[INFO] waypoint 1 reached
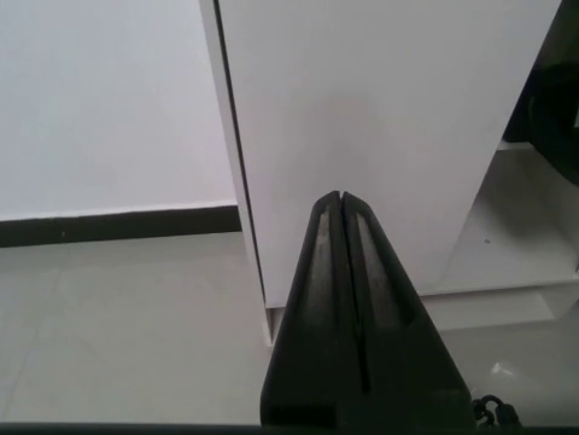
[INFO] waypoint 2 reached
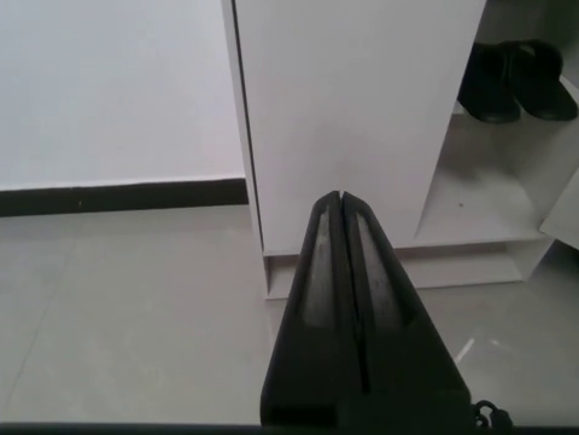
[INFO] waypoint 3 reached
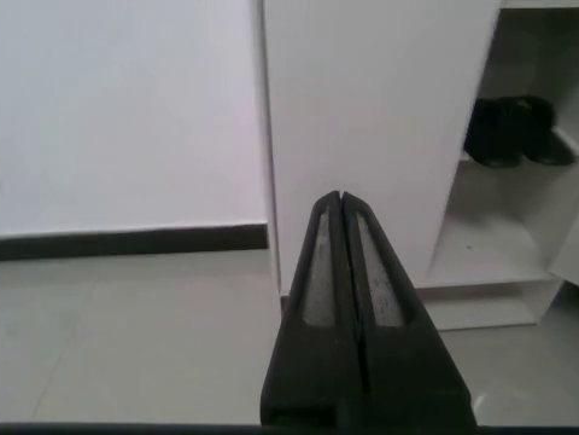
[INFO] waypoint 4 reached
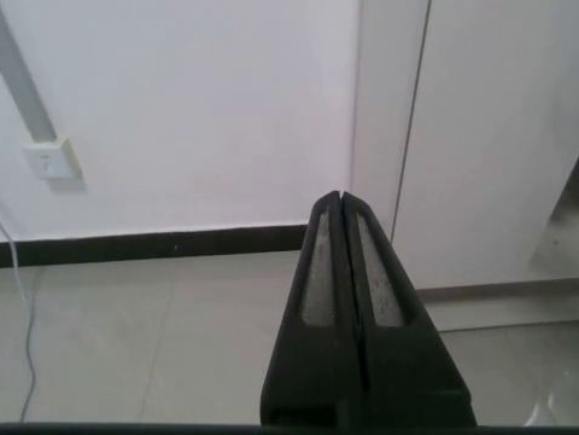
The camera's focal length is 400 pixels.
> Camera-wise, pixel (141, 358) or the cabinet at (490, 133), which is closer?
The cabinet at (490, 133).
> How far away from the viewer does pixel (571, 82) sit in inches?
Approximately 16.2 inches.
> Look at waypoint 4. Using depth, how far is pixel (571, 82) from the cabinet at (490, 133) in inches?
Approximately 3.8 inches.
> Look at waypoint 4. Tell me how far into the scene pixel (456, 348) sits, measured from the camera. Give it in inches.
Approximately 25.9 inches.
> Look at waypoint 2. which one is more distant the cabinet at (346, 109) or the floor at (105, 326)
The floor.
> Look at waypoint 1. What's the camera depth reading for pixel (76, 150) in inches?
Approximately 23.3 inches.
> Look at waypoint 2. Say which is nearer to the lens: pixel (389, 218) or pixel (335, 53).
Pixel (335, 53).
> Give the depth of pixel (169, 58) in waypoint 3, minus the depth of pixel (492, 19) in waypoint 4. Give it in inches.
9.5 inches.
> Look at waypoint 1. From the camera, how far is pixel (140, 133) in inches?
Approximately 22.7 inches.
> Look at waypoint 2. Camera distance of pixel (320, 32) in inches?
Approximately 13.8 inches.
